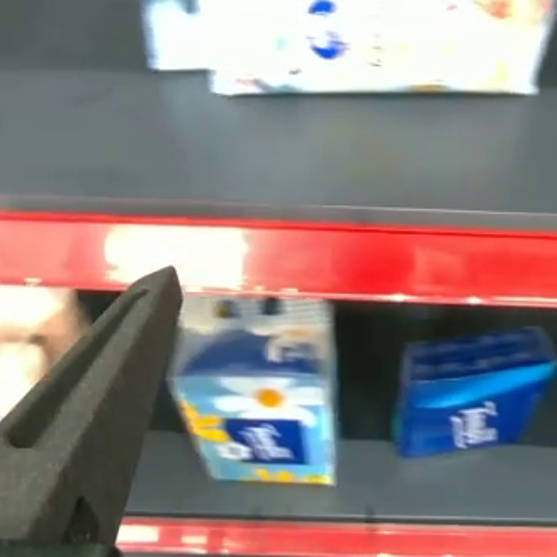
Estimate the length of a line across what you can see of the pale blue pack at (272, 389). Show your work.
Real span ≈ 13.7 cm
Endpoints: (173, 387), (333, 391)
Span in pixels = √((333 − 173)² + (391 − 387)²) = 160 px
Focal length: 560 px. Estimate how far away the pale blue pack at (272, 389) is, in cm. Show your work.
Depth = focal length × real span ÷ span in pixels = 560 × 13.7 ÷ 160 = 48.0 cm
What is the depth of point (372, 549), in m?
0.61
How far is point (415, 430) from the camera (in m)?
0.59
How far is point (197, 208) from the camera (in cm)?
28.2
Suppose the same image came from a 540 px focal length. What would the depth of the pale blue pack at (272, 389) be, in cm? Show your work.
Depth = focal length × real span ÷ span in pixels = 540 × 13.7 ÷ 160 = 46.2 cm
